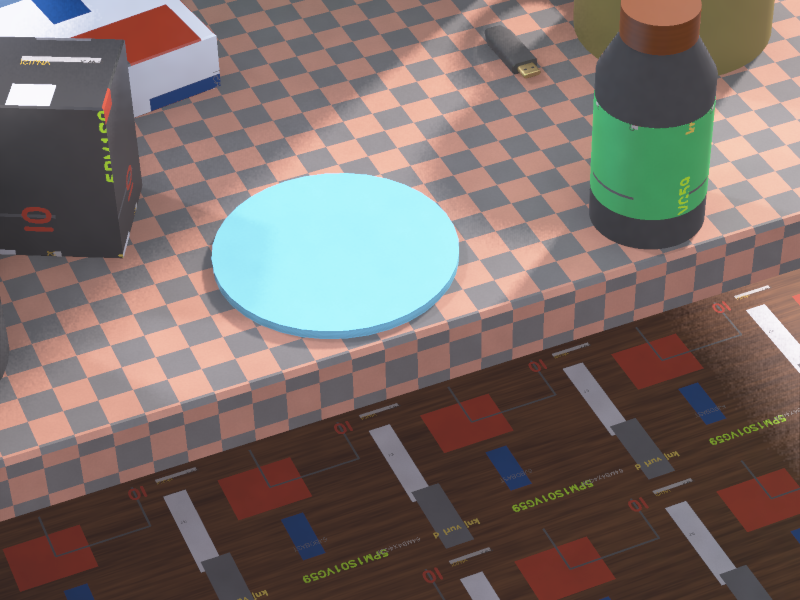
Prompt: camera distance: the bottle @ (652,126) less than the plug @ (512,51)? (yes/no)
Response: Yes.

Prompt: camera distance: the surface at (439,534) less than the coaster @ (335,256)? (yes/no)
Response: No.

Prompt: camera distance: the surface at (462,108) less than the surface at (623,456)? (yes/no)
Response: Yes.

